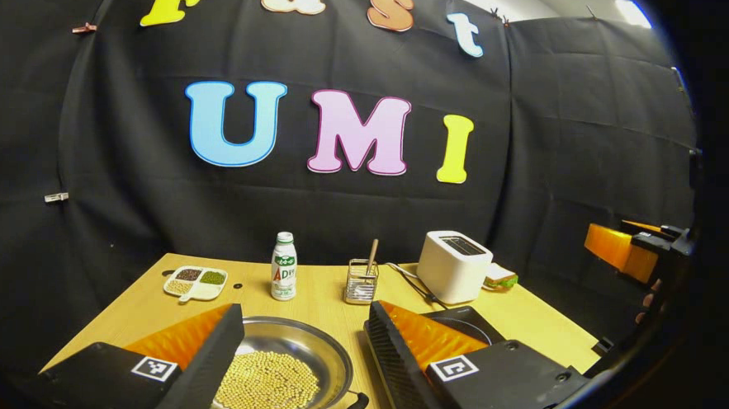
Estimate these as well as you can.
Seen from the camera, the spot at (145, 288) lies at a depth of 49.0 centimetres.
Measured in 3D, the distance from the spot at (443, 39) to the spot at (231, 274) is 127.2 centimetres.
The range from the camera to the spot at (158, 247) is 69.7 centimetres.
